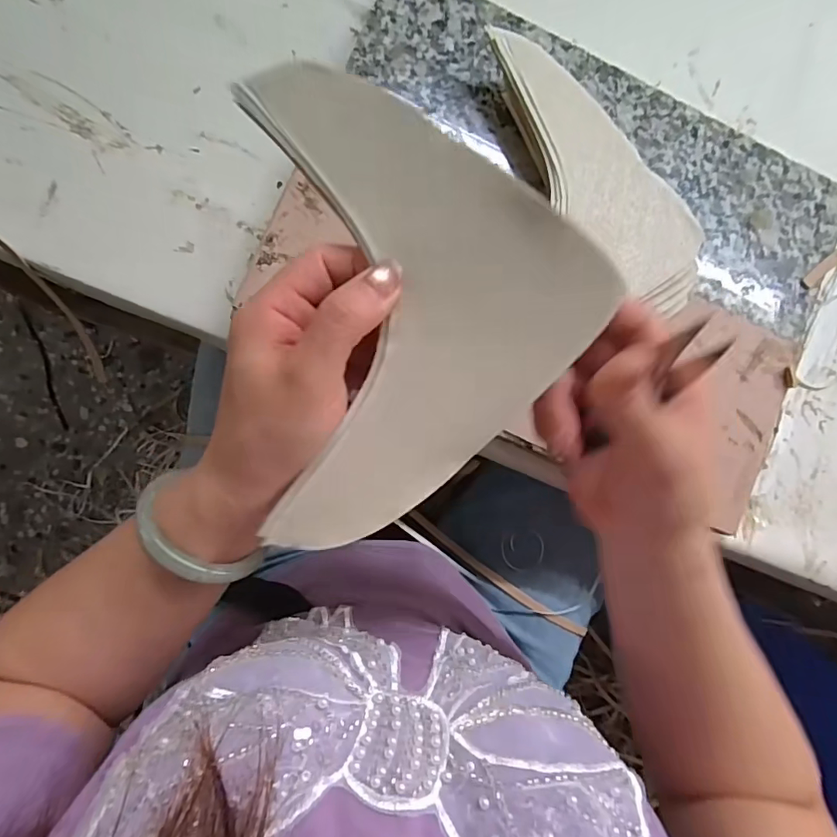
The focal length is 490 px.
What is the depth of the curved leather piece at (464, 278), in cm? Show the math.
Opposite edges: (325, 65), (325, 550)
Physical size ~ 20.4 cm
Size in pixels = 550 - 65 = 485 px
Distance = focal length * physical size / size in pixels = 490 * 20.4 / 485 = 20.6 cm
